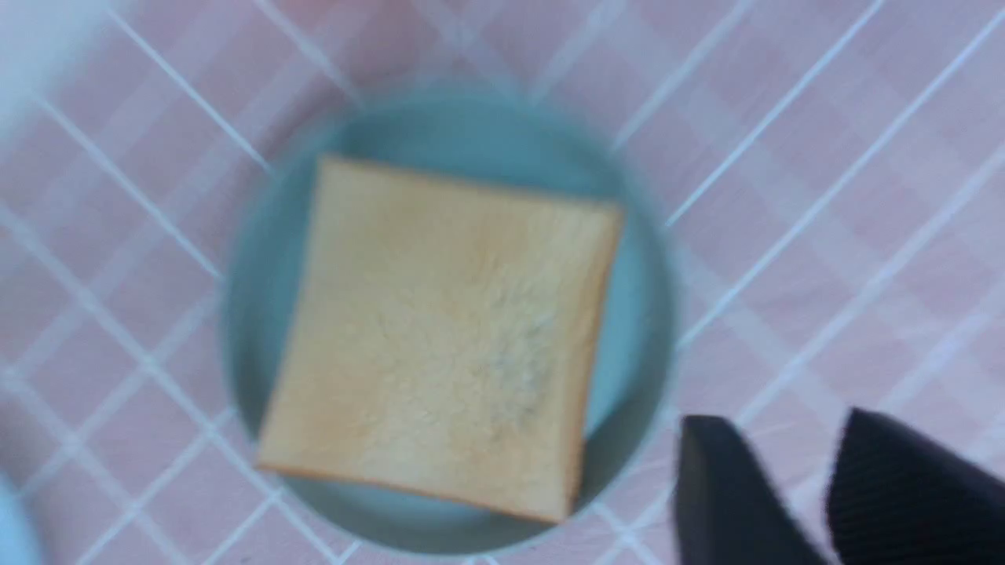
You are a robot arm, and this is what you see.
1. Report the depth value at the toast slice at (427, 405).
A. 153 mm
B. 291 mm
B
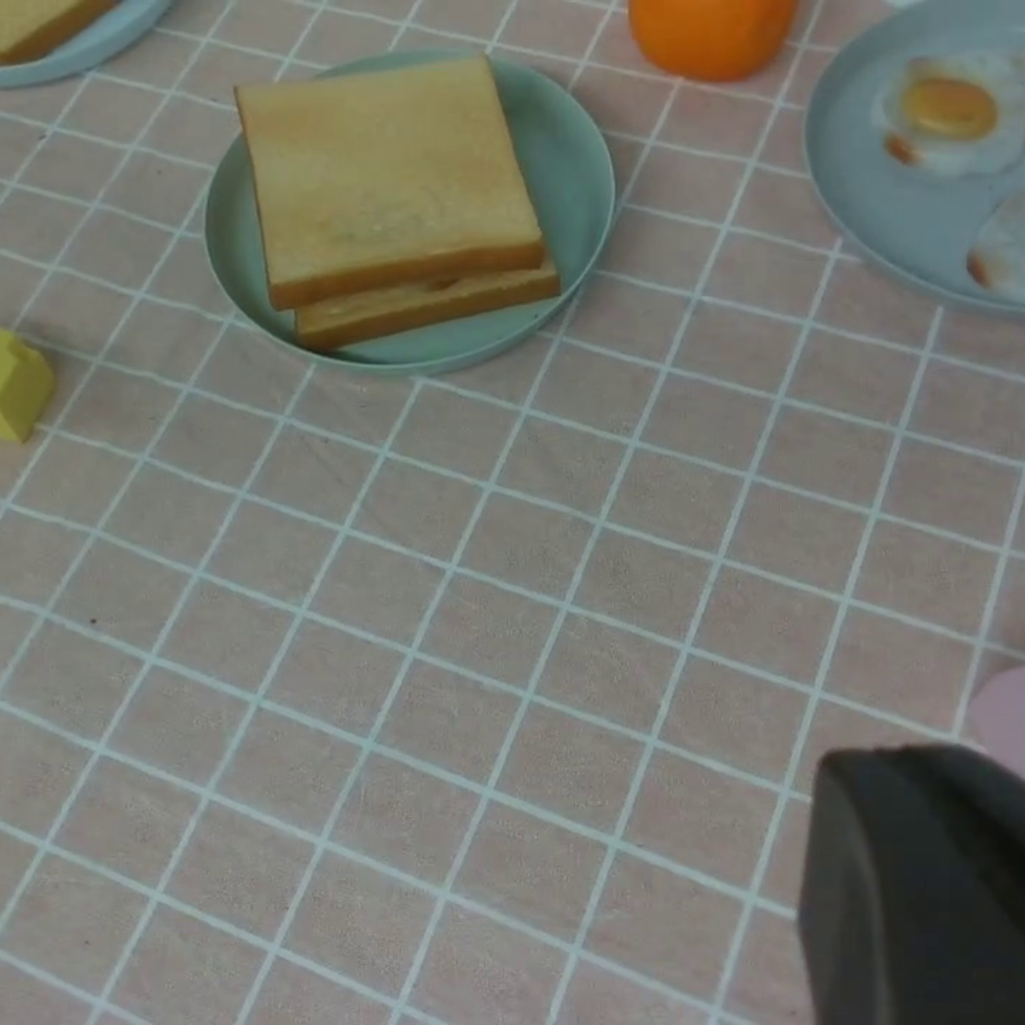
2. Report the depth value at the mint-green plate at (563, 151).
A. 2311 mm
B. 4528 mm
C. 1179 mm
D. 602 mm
D
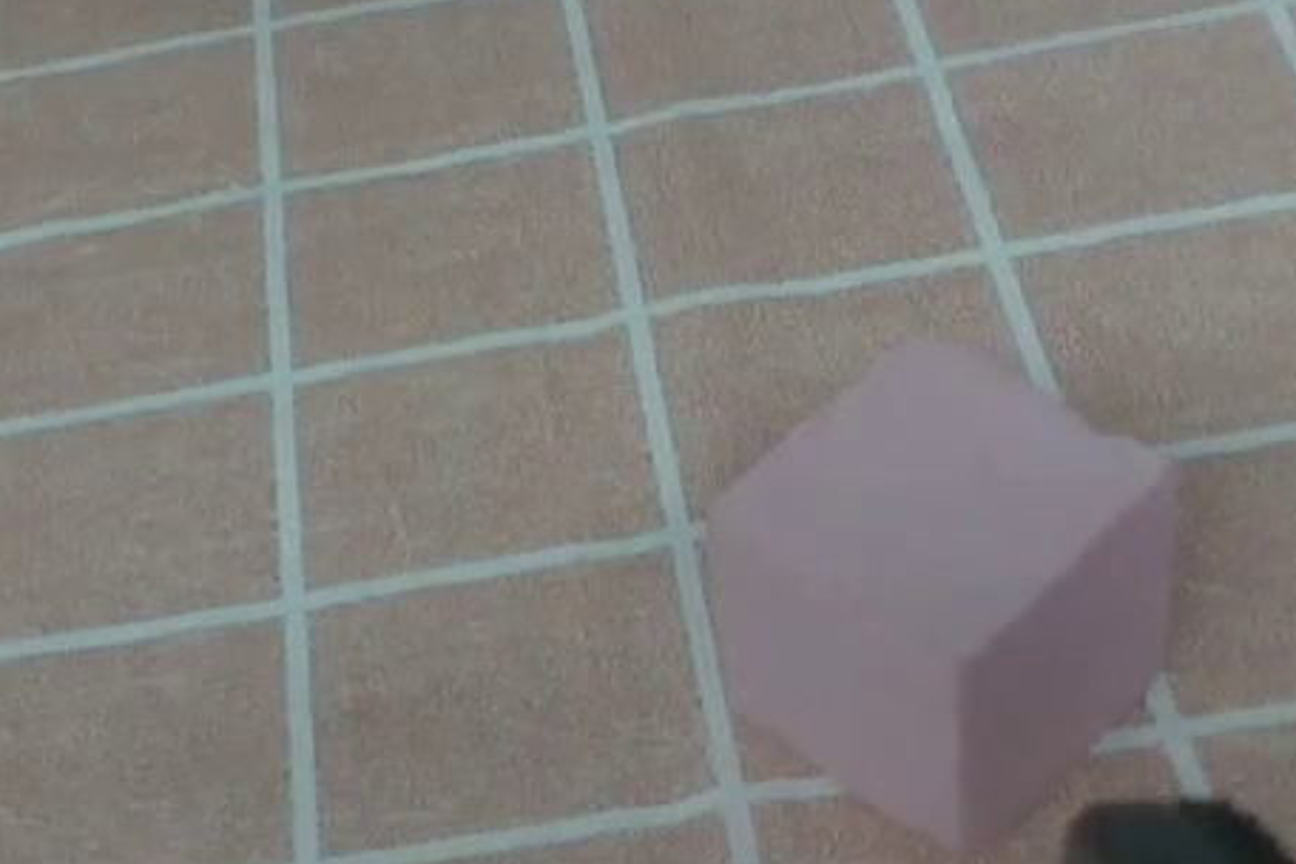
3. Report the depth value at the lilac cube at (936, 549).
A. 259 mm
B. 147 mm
A
